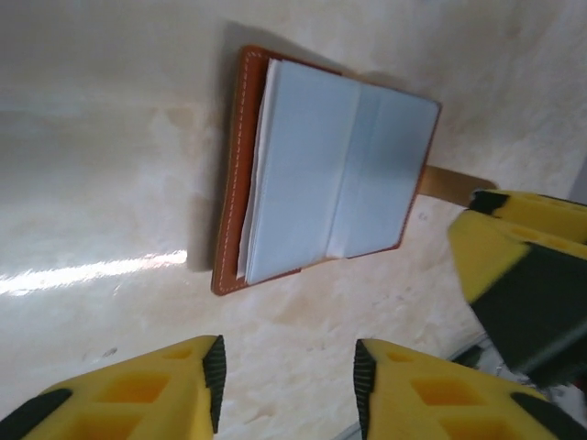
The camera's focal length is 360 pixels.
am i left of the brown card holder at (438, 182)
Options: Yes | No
Yes
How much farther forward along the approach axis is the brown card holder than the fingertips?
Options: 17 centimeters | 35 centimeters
17 centimeters
